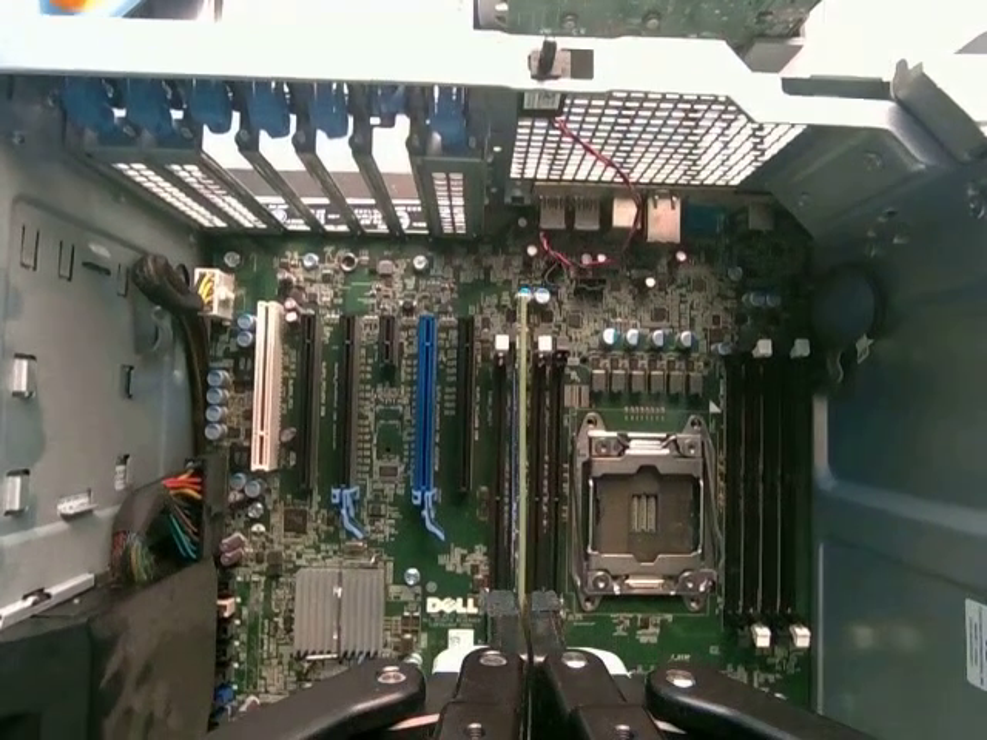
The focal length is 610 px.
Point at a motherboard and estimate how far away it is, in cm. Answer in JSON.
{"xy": [495, 447], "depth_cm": 32.3}
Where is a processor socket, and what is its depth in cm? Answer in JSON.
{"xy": [642, 523], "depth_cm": 32.0}
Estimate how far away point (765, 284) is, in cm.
33.1
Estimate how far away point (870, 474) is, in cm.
28.5
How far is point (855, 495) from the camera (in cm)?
29.2
